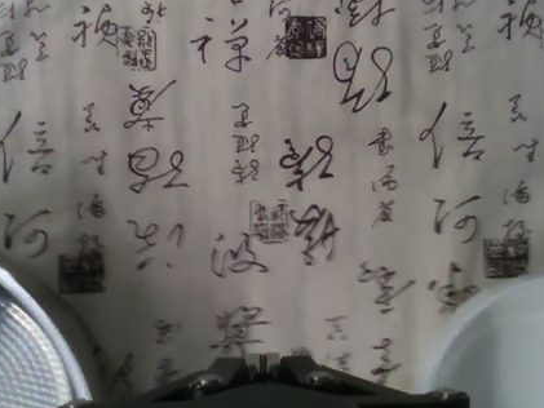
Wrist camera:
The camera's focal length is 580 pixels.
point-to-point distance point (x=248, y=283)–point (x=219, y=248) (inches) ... 1.3
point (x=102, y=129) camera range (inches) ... 16.6
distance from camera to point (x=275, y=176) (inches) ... 16.6
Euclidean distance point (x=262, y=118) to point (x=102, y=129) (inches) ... 4.6
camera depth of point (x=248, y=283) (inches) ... 16.5
